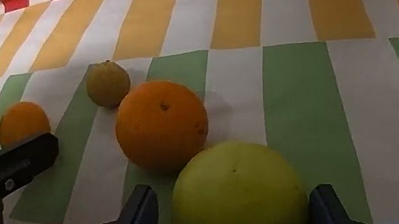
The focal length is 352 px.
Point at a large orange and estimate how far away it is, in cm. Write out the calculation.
Location: (162, 126)
Opposite edges: (154, 173), (168, 80)
Apparent size = √((168 − 154)² + (173 − 80)²) = 94 px
True size ≈ 4.1 cm
Distance from the camera = focal length × true size ÷ apparent size = 352 × 4.1 ÷ 94 = 15.4 cm
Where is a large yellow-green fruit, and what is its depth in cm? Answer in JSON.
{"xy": [240, 209], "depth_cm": 10.0}
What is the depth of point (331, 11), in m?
0.226
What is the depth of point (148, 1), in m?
0.269
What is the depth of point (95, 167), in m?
0.168
